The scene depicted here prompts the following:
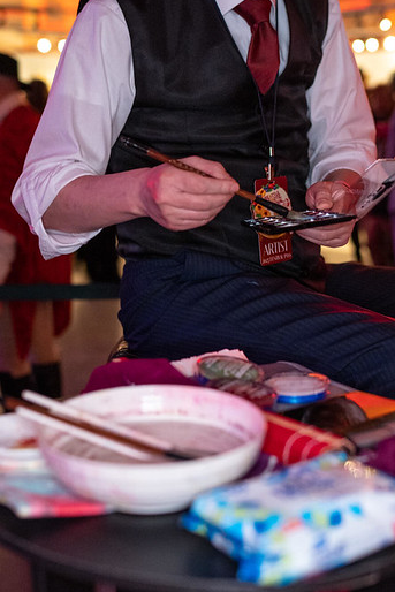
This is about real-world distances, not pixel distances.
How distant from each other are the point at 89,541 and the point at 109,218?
71 cm

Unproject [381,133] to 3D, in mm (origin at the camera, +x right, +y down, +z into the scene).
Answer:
(1146, -1012, 5168)

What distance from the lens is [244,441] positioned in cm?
82

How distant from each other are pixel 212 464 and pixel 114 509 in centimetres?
11

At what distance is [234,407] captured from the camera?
86cm

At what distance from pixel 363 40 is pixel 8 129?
5.86 m

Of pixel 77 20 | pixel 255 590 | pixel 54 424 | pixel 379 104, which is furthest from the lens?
pixel 379 104

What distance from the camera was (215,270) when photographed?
1.49m

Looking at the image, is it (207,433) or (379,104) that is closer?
(207,433)

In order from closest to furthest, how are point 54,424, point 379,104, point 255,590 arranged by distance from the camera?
point 255,590, point 54,424, point 379,104

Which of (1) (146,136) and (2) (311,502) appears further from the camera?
(1) (146,136)

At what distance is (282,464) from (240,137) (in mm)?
854

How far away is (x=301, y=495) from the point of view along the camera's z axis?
2.32 feet

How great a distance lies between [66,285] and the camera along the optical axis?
2.90 meters

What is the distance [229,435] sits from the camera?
0.85 metres

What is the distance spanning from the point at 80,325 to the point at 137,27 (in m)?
3.30

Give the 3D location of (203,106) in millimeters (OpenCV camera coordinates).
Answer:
(10, -344, 1518)

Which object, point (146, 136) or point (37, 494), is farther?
point (146, 136)

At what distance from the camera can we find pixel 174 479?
711 millimetres

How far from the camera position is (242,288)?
4.76 feet

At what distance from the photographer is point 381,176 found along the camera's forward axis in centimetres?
146

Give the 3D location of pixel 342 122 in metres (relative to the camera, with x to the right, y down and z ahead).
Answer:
(0.30, -0.36, 1.73)

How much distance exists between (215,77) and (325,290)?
49 centimetres
